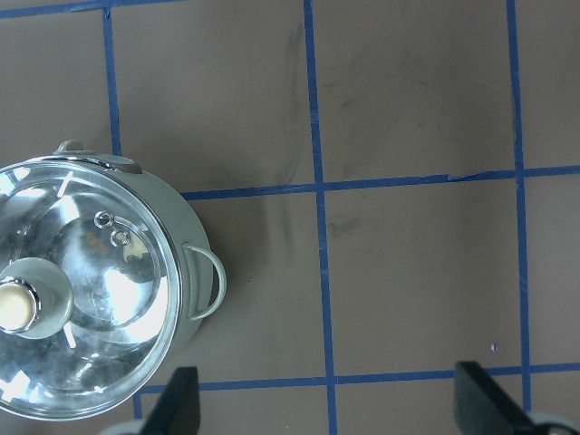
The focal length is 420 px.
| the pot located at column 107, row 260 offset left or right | 22 cm left |
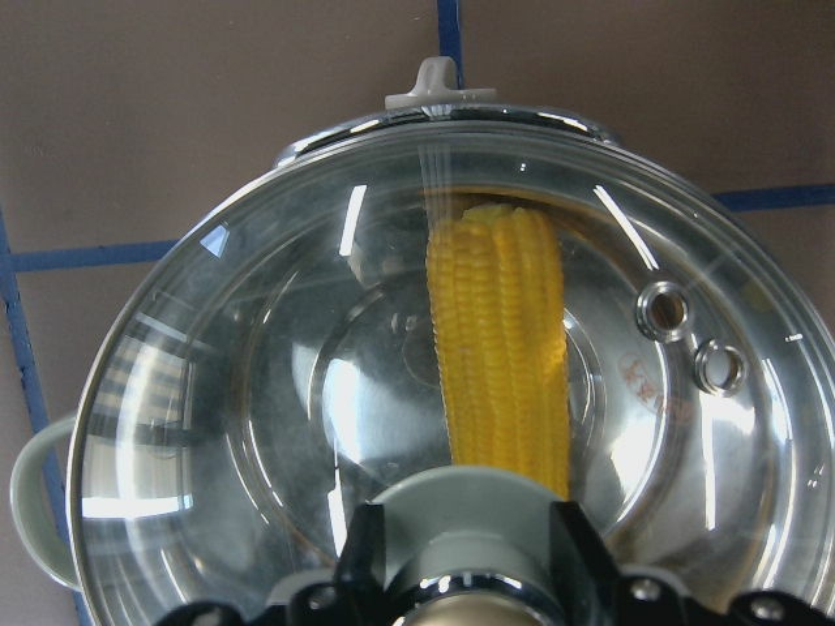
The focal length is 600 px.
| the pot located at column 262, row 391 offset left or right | 8 cm left |
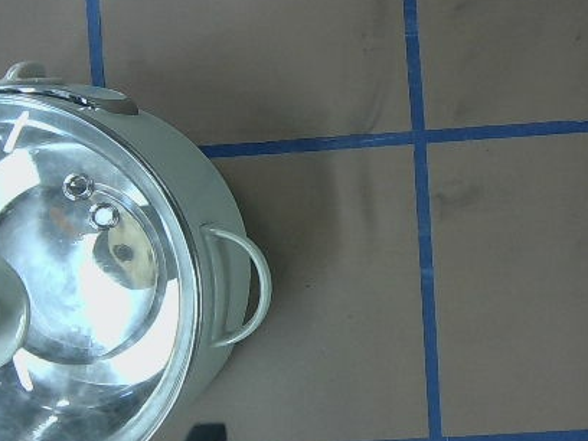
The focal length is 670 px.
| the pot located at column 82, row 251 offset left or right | 22 cm left |
